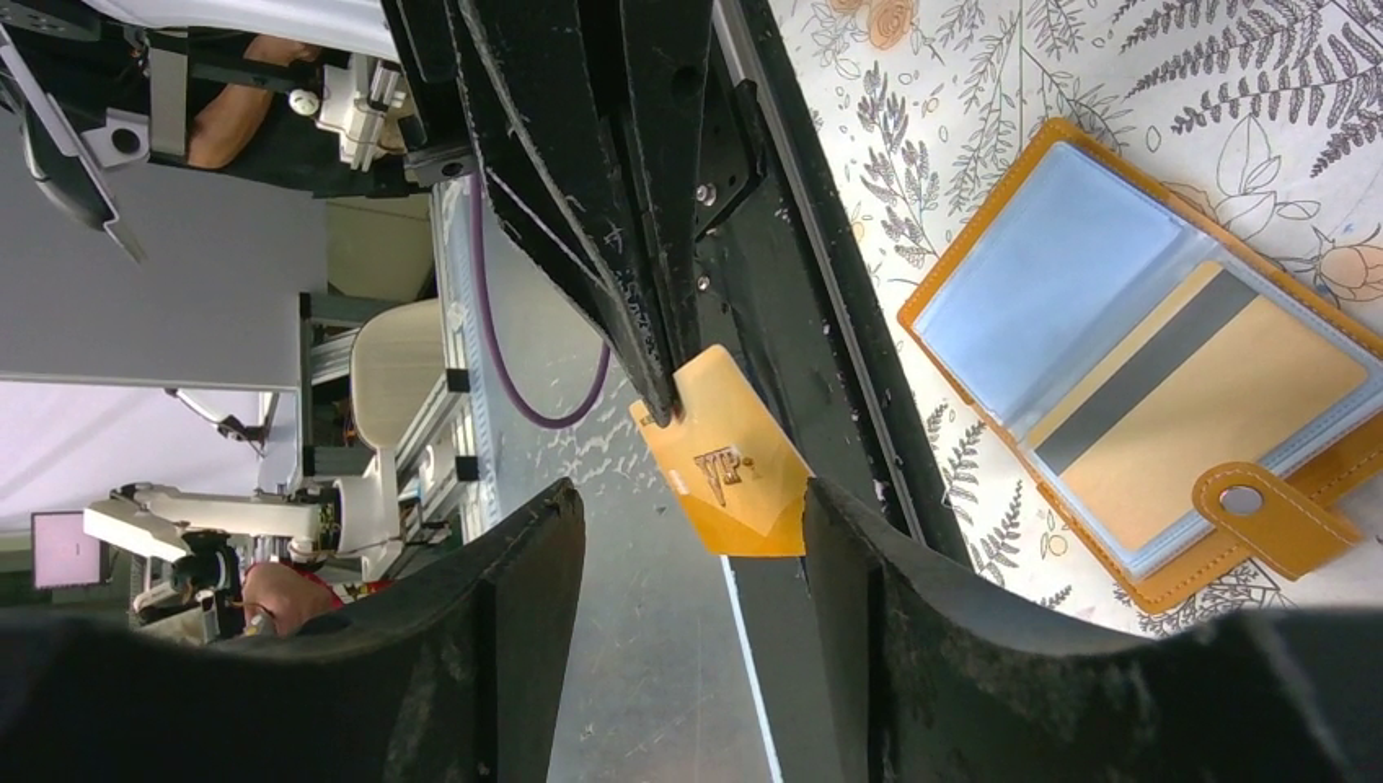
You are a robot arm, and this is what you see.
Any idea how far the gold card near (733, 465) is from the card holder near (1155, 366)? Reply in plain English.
The 3D distance between the gold card near (733, 465) and the card holder near (1155, 366) comes to 155 mm.
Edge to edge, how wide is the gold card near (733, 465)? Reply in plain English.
The real width of the gold card near (733, 465) is roughly 51 mm.
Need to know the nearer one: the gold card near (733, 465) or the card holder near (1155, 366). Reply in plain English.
Looking at the gold card near (733, 465) and the card holder near (1155, 366), what sits nearer the lens is the gold card.
